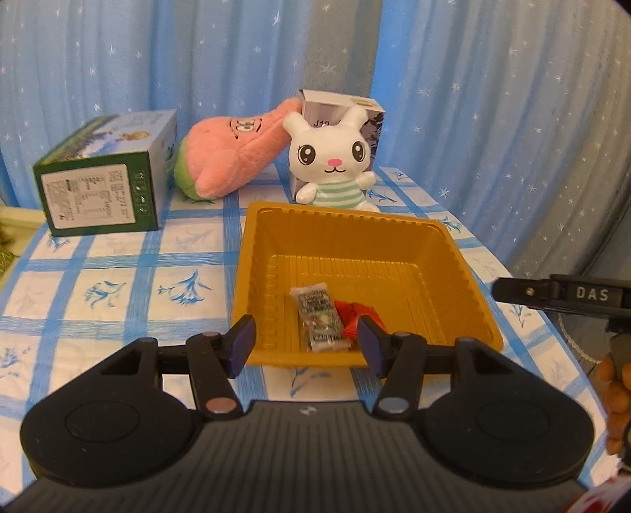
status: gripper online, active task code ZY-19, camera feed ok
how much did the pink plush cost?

can't tell from a photo

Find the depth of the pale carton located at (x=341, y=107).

41.9 cm

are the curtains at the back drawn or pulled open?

drawn closed

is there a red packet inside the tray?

yes, there's a red one lying in it.

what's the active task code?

the active task code is ZY-19.

